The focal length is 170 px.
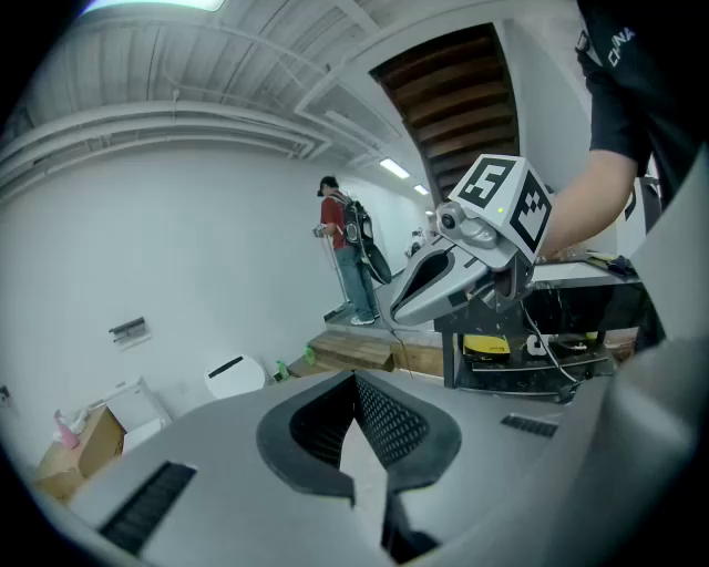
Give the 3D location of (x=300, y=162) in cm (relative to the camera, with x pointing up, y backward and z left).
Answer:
(169.6, -195.1, 72.2)

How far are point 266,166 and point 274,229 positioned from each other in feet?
2.647

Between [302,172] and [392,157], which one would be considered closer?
[302,172]

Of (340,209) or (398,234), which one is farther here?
(398,234)

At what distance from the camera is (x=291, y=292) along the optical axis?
1820 mm

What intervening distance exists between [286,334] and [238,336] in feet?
1.674

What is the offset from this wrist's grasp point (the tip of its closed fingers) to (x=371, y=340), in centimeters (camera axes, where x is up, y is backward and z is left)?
(-51.1, -151.7, -17.9)

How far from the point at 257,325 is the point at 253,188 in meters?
1.445

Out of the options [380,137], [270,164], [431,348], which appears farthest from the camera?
[380,137]

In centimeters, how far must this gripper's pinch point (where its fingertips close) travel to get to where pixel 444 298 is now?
8.8

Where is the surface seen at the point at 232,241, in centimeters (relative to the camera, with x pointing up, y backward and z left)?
(40.6, -136.0, 114.7)

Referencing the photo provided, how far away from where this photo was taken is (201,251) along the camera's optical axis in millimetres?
1149

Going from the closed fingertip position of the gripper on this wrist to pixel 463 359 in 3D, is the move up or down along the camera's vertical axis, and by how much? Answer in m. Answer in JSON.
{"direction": "down", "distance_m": 0.394}

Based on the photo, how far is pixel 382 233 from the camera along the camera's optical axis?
3358 mm

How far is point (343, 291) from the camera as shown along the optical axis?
2446 millimetres

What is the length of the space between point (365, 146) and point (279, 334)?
2.776 metres

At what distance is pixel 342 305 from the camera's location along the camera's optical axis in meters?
2.409

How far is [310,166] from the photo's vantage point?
6.802 feet

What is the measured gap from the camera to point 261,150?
1531 millimetres

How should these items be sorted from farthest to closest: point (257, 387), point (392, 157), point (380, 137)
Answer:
point (392, 157) → point (380, 137) → point (257, 387)

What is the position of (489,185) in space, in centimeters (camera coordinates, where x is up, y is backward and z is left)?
(8.6, -10.9, -11.8)

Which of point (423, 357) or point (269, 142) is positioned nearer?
point (423, 357)

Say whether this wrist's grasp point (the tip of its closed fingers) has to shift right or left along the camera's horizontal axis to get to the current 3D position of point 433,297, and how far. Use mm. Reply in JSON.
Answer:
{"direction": "right", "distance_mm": 64}

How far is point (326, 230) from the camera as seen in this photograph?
5.199 feet

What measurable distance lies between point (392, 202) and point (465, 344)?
12.574 feet

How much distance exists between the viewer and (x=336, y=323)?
2047mm

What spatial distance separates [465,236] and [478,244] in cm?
1.4
